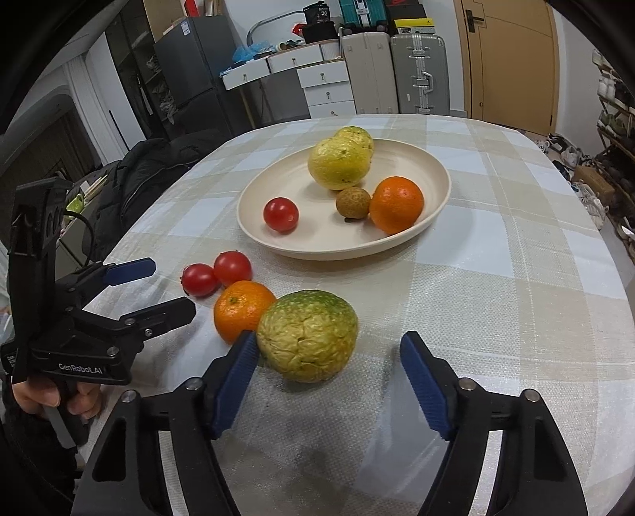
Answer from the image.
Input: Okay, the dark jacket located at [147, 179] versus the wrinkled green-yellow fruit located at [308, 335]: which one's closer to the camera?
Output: The wrinkled green-yellow fruit
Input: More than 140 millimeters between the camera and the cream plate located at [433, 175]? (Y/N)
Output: Y
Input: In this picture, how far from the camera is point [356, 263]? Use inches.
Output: 6.8 inches
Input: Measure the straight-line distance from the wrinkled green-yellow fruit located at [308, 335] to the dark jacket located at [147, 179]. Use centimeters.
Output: 82.5 centimeters
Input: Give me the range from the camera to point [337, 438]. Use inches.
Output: 4.0 inches
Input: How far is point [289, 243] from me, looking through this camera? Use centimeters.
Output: 19.6 centimeters
